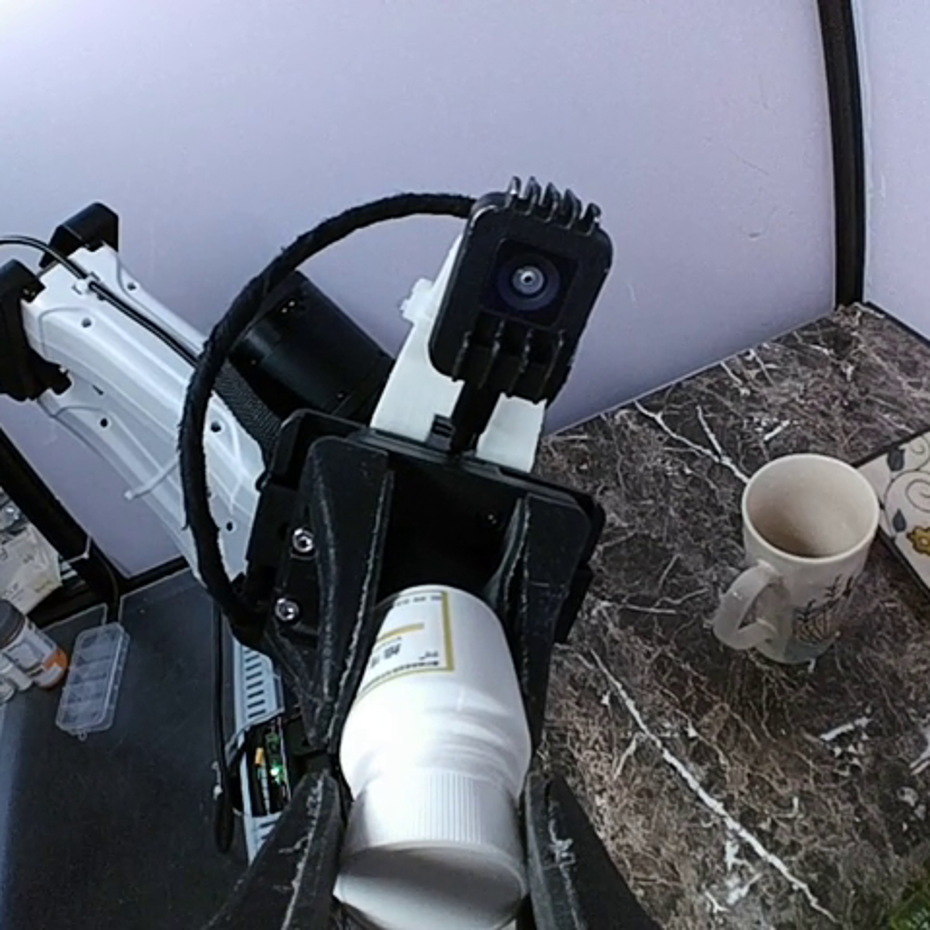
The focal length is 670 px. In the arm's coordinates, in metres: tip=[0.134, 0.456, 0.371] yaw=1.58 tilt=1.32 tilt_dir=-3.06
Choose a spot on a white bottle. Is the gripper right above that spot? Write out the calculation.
White bottle: at (436, 731)
Where the gripper would land: (432, 803)
Error right in the image: about 0.004 m
Error up in the image: about 0.008 m
Image right, in the arm's axes = (cos(yaw), sin(yaw)) = (cos(1.58), sin(1.58)) = (-0.009, 1.000)
Image up, in the arm's axes = (-sin(yaw), cos(yaw)) = (-1.000, -0.009)
Move = error right * image right + error up * image up = 0.004 * (-0.009, 1.000) + 0.008 * (-1.000, -0.009) = (-0.008, 0.004) m
New position = tip + move = (0.134, 0.456) + (-0.008, 0.004) = (0.126, 0.460) m
Distance to move = sqrt((-0.008)^2 + 0.004^2) = 0.009 m
Lined up (within 0.02 m)? 0.009 < 0.02, so yes
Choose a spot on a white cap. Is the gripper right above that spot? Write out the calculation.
White cap: at (433, 861)
Where the gripper would land: (432, 803)
Error right in the image: about 0.004 m
Error up in the image: about -0.013 m
Image right, in the arm's axes = (cos(yaw), sin(yaw)) = (cos(1.58), sin(1.58)) = (-0.009, 1.000)
Image up, in the arm's axes = (-sin(yaw), cos(yaw)) = (-1.000, -0.009)
Move = error right * image right + error up * image up = 0.004 * (-0.009, 1.000) + (-0.013) * (-1.000, -0.009) = (0.013, 0.004) m
New position = tip + move = (0.134, 0.456) + (0.013, 0.004) = (0.147, 0.460) m
Distance to move = sqrt(0.013^2 + 0.004^2) = 0.014 m
Lined up (within 0.02 m)? 0.014 < 0.02, so yes
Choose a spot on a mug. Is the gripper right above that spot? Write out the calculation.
Mug: at (806, 504)
Where the gripper would land: (432, 803)
Error right in the image: about 0.194 m
Error up in the image: about 0.256 m
Image right, in the arm's axes = (cos(yaw), sin(yaw)) = (cos(1.58), sin(1.58)) = (-0.009, 1.000)
Image up, in the arm's axes = (-sin(yaw), cos(yaw)) = (-1.000, -0.009)
Move = error right * image right + error up * image up = 0.194 * (-0.009, 1.000) + 0.256 * (-1.000, -0.009) = (-0.258, 0.192) m
New position = tip + move = (0.134, 0.456) + (-0.258, 0.192) = (-0.124, 0.648) m
Distance to move = sqrt((-0.258)^2 + 0.192^2) = 0.322 m
Lined up (within 0.02 m)? 0.322 >= 0.02, so no
